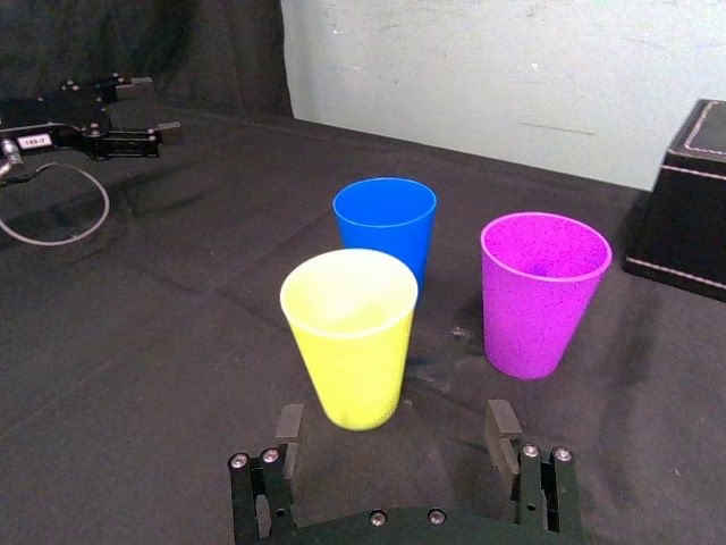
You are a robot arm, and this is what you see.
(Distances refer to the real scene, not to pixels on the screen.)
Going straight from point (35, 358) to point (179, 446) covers 14.1 cm.
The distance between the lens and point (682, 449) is 22.3 cm.
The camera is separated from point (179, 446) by 23.9 cm.
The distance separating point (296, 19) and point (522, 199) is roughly 71.8 cm.
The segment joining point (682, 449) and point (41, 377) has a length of 37.4 cm.
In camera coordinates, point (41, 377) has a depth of 28.5 cm.
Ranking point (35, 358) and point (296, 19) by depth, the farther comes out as point (296, 19).
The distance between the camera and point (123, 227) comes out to 43.5 cm.
